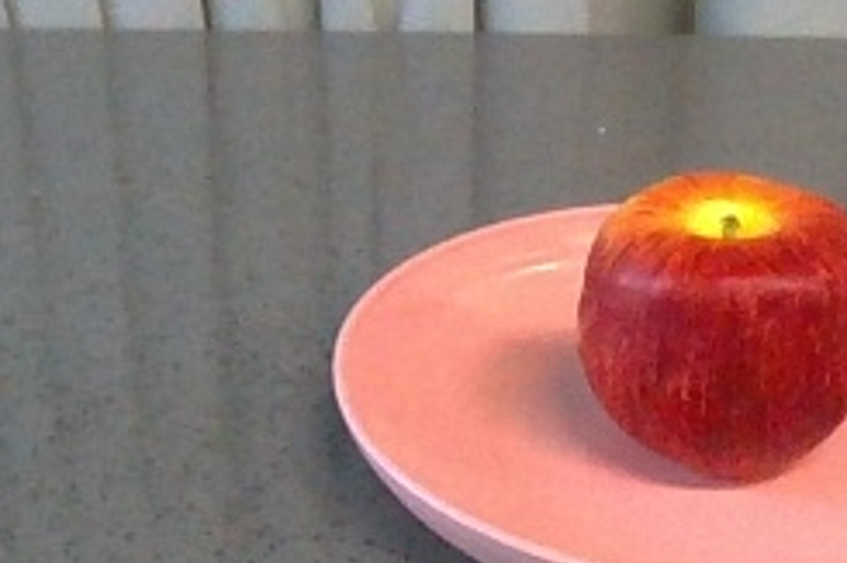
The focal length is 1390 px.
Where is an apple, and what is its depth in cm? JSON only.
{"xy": [727, 305], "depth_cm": 30.3}
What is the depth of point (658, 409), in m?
0.318
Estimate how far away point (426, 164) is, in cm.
54.5
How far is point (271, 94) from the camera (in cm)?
61.9
